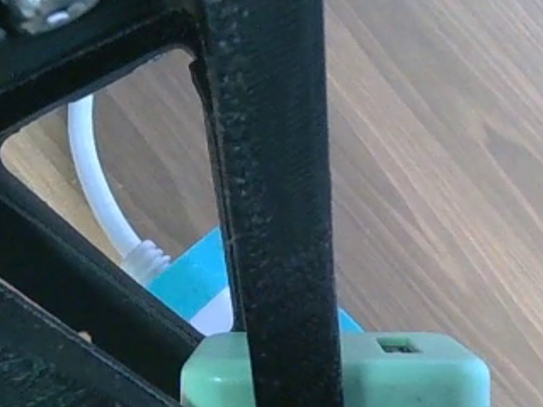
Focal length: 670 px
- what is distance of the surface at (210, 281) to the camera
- 17.5cm.
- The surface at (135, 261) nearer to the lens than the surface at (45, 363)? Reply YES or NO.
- NO.
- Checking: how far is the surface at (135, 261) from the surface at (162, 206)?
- 3.0cm.
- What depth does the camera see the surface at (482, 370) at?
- 8.5cm.
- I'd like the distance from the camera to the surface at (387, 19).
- 30.2cm.
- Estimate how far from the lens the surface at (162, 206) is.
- 21.7cm.
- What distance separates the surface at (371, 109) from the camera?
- 27.1cm.
